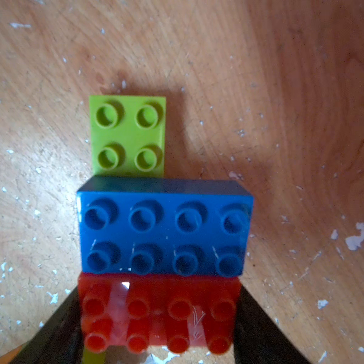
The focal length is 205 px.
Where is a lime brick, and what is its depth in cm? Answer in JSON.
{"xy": [127, 136], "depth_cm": 8.3}
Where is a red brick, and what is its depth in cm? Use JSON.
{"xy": [177, 294], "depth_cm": 7.4}
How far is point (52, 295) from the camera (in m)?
0.129
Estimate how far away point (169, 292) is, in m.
0.075
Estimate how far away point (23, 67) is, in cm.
9.9
